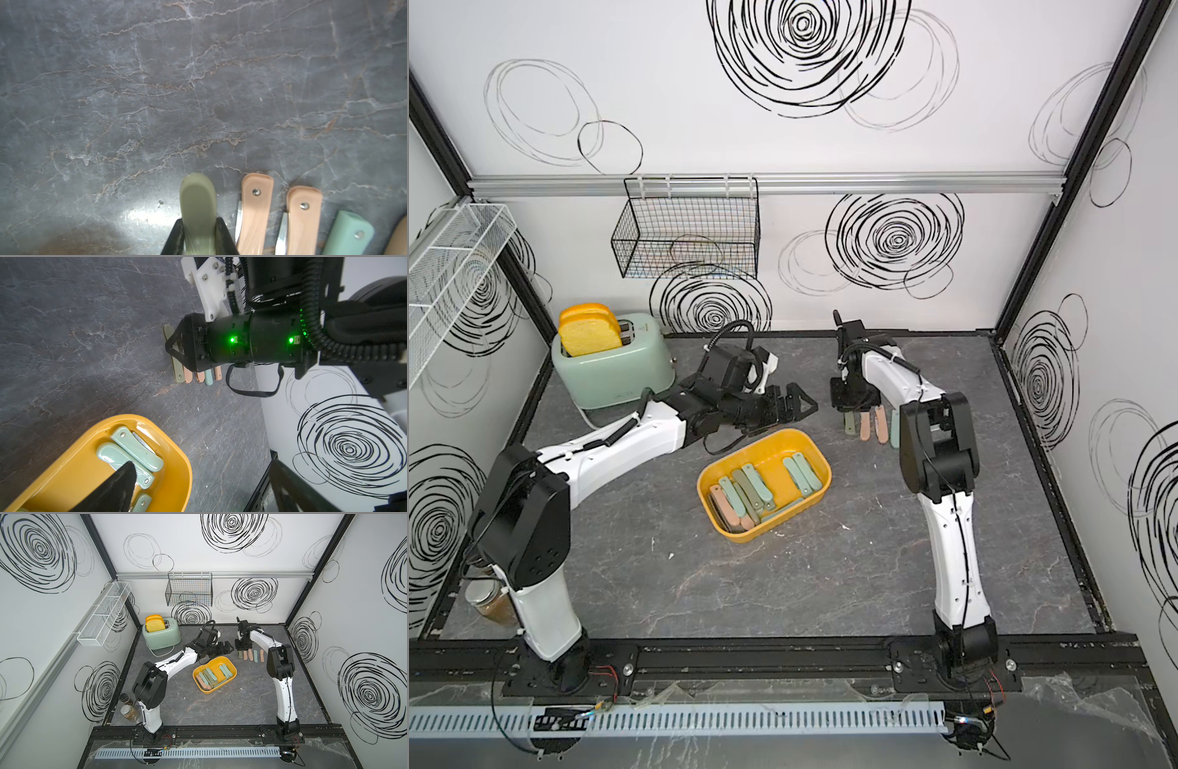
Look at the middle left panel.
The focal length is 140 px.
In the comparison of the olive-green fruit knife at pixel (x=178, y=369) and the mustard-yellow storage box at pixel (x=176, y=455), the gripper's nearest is the mustard-yellow storage box.
